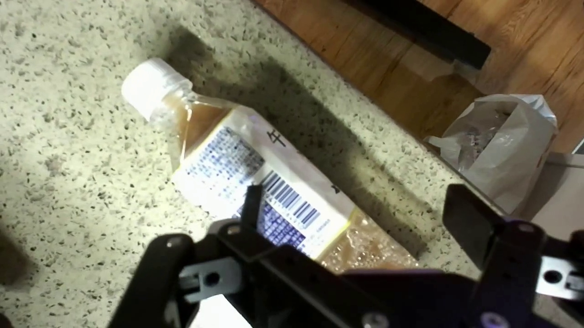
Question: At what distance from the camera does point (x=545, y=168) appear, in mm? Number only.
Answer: 994

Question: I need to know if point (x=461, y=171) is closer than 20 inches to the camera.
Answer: nope

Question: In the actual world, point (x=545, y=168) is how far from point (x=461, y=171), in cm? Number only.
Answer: 28.7

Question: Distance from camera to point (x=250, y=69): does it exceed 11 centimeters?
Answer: yep

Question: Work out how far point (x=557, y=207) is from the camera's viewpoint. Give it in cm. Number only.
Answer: 86.3

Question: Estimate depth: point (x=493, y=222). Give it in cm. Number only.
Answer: 12.6

